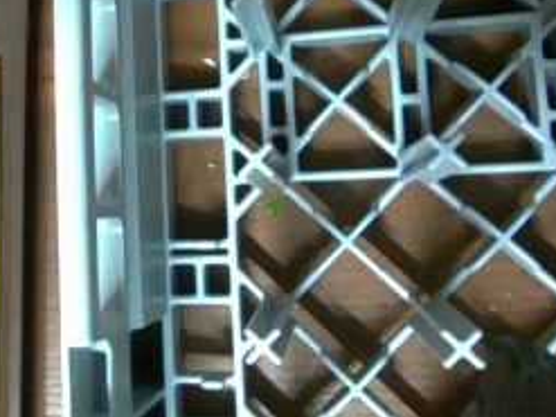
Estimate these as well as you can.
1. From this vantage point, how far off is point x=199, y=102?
Approximately 29.9cm.
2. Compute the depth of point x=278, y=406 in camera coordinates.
Approximately 30.8cm.
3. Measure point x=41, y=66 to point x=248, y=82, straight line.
Approximately 9.6cm.
